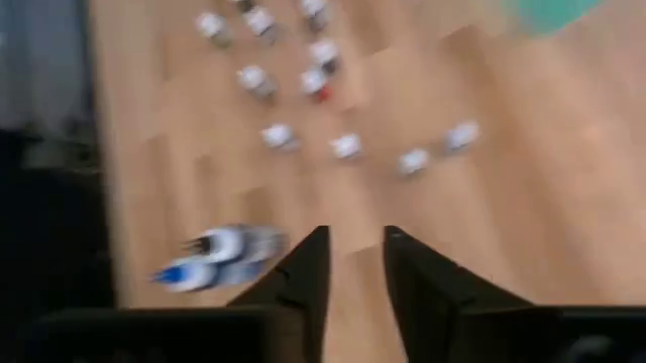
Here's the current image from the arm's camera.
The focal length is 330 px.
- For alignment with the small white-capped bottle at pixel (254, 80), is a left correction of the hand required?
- Yes.
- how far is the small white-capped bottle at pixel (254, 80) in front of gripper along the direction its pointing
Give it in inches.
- 10.6 inches.
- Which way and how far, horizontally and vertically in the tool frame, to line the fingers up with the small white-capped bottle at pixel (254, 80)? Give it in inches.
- Left: 3.4 inches, up: 1.4 inches.
